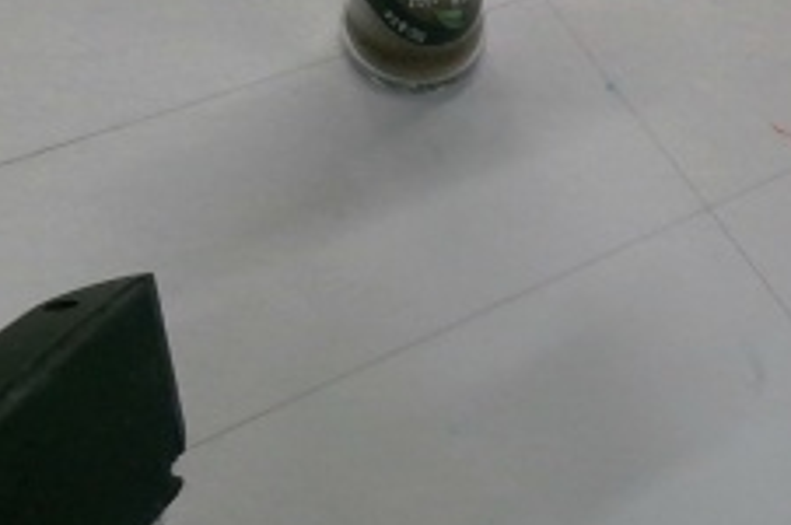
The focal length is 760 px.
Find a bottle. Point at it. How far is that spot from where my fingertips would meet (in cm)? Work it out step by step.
Where the fingertips would meet: at (541, 342), depth ≈ 10.8 cm
Bottle: at (411, 15), depth ≈ 19.6 cm
Ahead = object depth - fingertip depth = 19.6 - 10.8 = 8.8 cm
Right of the fingertips ≈ -3.0 cm
Down from the fingertips ≈ -8.8 cm
Total distance = √(ahead² + right² + down²) = √(8.8² + (-3.0)² + (-8.8)²) = 12.8 cm
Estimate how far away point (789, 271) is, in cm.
21.1
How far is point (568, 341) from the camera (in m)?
0.193
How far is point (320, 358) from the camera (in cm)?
18.3
